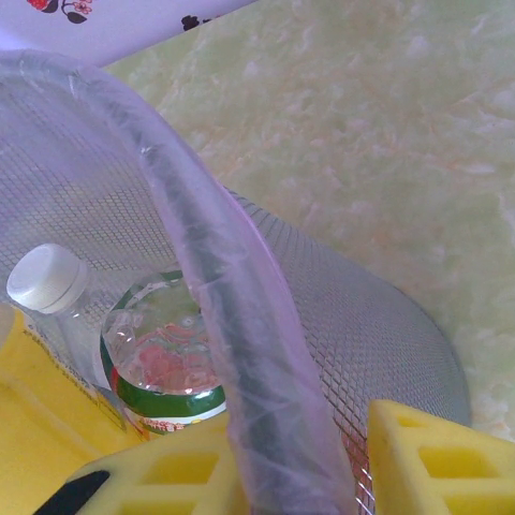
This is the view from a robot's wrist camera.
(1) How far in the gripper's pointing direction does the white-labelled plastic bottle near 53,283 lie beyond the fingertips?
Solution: 10.0 cm
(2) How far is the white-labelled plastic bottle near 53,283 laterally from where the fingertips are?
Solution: left: 12.1 cm
